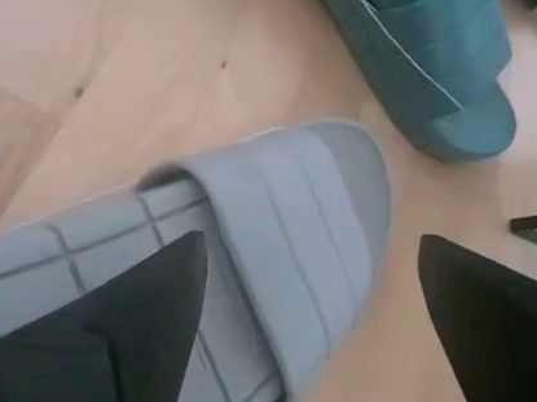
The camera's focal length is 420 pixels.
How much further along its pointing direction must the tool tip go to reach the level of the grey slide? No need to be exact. 6 centimetres.
